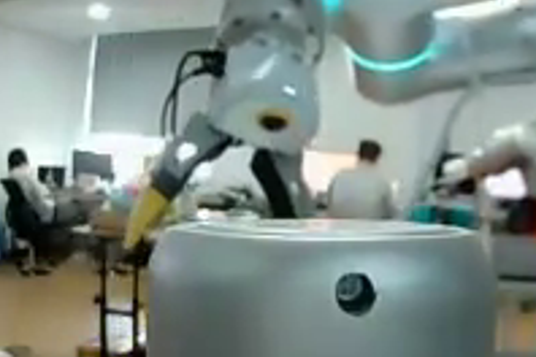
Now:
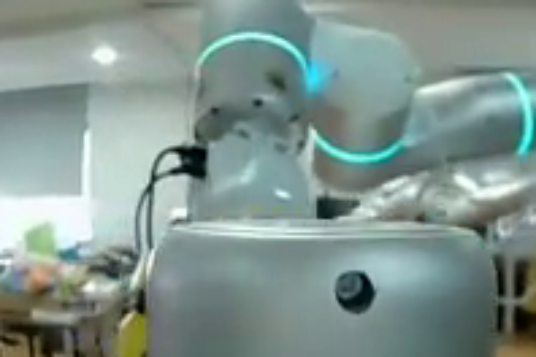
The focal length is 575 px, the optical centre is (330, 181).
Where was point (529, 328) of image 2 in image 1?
out of view
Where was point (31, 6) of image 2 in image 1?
out of view
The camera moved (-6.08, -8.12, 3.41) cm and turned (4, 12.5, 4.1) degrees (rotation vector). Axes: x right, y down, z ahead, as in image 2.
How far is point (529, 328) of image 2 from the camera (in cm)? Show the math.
Same point in image 1: out of view, so can't triangulate
Estimated depth ≈ 460.8 cm
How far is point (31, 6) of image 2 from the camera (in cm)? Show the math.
Same point in image 1: out of view, so can't triangulate
Estimated depth ≈ 356.7 cm
